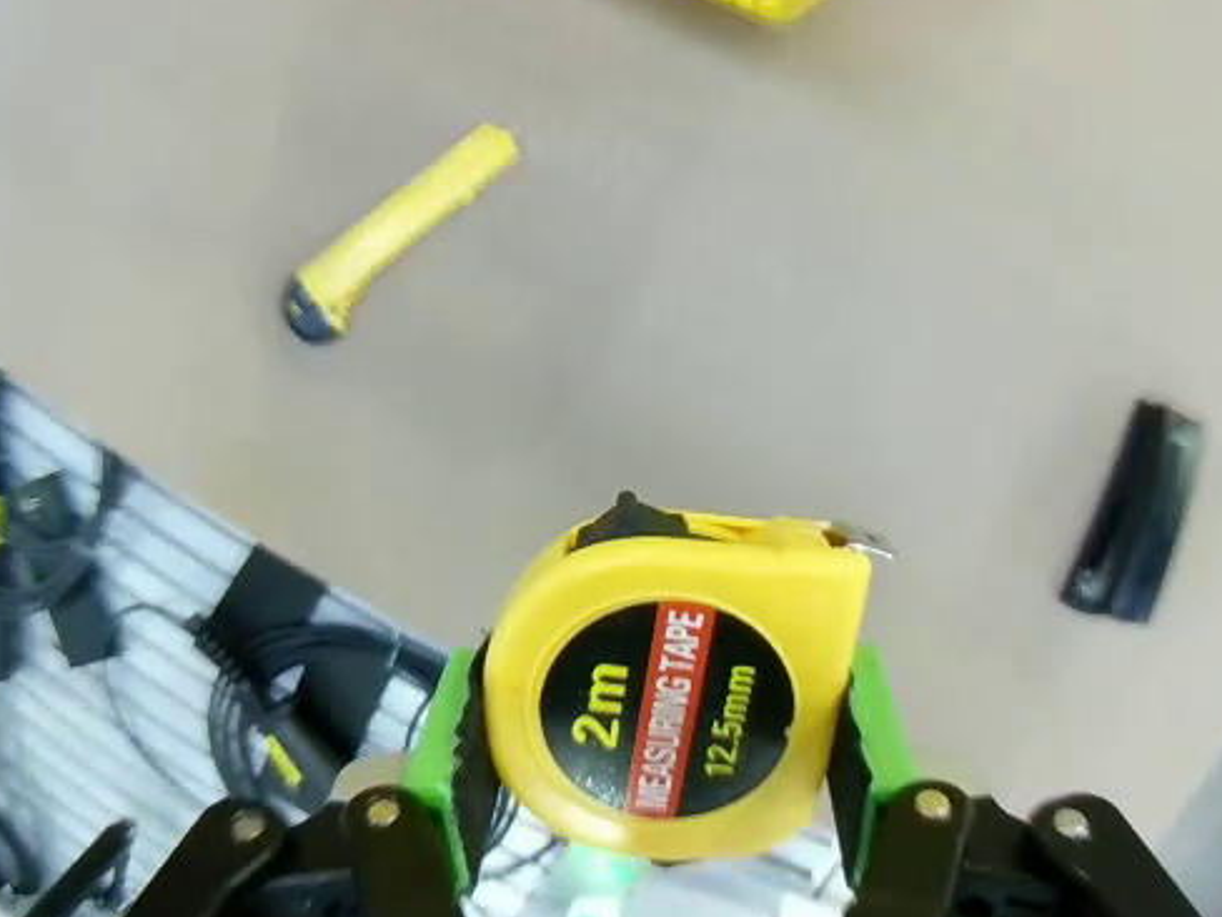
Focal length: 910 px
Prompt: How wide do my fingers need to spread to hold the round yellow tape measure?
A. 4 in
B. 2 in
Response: B

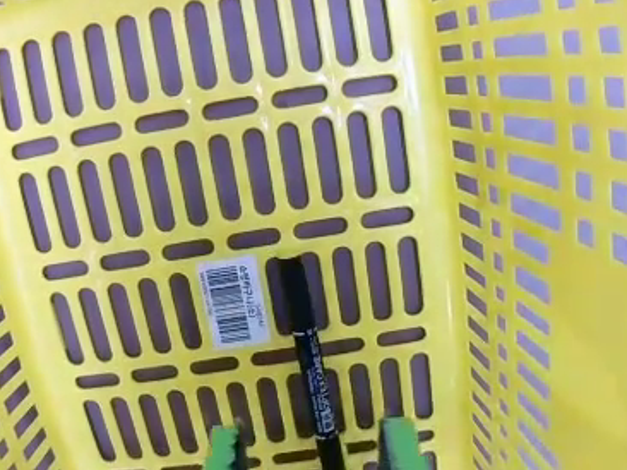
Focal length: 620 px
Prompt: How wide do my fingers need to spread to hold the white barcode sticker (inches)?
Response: 1 in

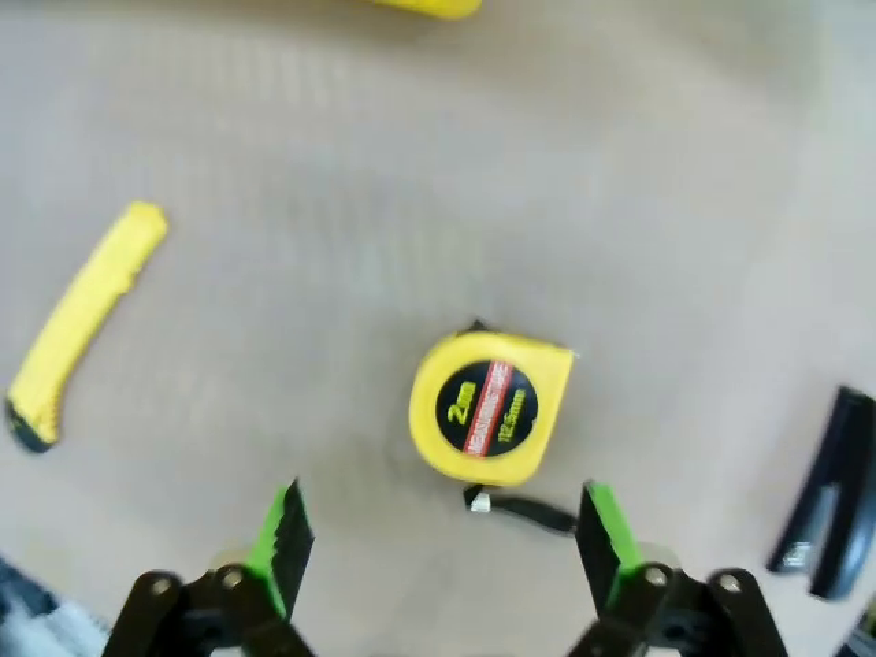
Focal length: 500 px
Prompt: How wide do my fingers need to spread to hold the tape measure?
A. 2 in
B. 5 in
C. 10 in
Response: A

